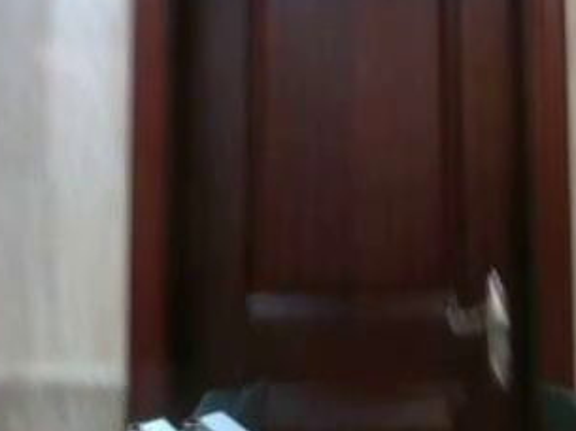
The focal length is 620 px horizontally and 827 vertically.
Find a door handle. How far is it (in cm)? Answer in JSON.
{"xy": [486, 320], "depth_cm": 115.7}
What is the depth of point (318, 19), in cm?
121.8
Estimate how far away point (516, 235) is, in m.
1.157
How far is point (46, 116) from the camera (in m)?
1.121
